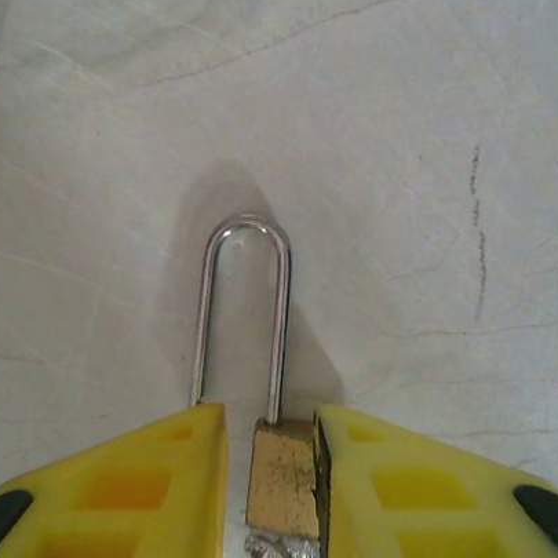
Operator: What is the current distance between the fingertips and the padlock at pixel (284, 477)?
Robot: 0.049 meters
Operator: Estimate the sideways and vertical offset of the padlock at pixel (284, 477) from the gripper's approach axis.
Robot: right by 0.004 meters; down by 0.042 meters
